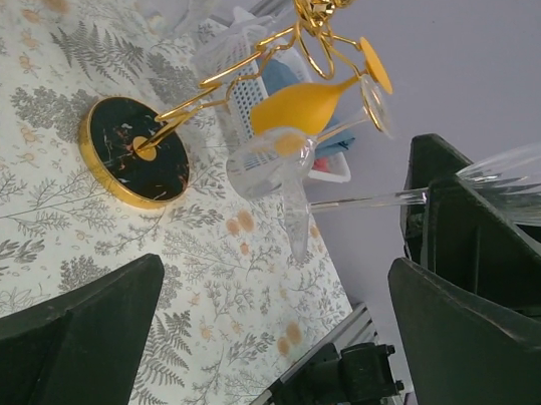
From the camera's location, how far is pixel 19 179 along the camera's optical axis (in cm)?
39.1

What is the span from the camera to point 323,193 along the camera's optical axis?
90.2cm

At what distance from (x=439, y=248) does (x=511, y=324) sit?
4.40 inches

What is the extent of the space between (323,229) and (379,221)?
131mm

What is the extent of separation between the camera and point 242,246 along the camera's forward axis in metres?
0.625

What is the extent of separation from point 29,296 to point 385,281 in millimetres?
697

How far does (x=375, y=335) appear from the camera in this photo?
34.22 inches

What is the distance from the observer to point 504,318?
85 mm

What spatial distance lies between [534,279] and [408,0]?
0.765 metres

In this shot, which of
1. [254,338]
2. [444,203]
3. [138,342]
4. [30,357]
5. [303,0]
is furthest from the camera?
[254,338]

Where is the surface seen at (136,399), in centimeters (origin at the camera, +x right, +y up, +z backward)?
(-13.6, -19.9, -38.9)

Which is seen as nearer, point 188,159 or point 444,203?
point 444,203

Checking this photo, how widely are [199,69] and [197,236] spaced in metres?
0.352

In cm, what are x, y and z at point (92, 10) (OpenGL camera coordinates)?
(-25.9, 28.0, -57.8)

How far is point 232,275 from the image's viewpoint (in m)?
0.579

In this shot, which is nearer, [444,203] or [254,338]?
[444,203]

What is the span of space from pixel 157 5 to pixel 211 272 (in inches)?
13.31

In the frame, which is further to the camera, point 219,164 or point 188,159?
point 219,164

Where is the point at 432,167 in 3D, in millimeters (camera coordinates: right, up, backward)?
(85, 18, -203)

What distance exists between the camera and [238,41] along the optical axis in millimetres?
713

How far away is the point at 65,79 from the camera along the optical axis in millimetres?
487

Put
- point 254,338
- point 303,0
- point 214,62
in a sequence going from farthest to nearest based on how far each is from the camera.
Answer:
1. point 214,62
2. point 254,338
3. point 303,0

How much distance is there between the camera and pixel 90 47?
1.785 feet
